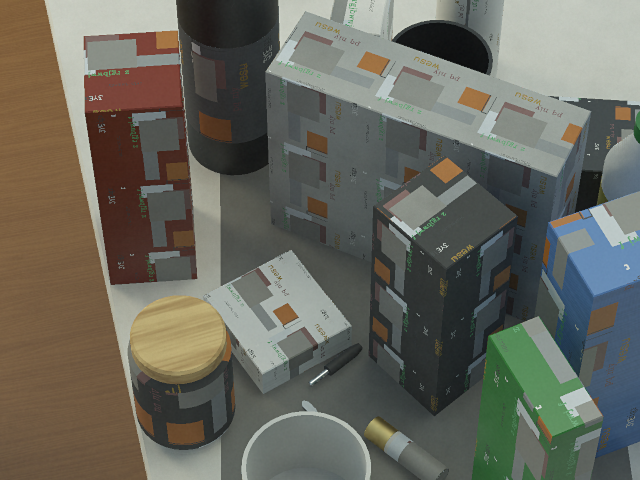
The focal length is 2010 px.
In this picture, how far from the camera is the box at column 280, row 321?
Approximately 1.48 metres.
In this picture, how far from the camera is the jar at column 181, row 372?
Approximately 1.36 metres.
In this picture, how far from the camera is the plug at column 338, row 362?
Approximately 1.48 metres.
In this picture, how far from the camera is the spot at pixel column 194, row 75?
Approximately 1.51 metres.
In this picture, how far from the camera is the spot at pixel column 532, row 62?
Approximately 1.66 metres.
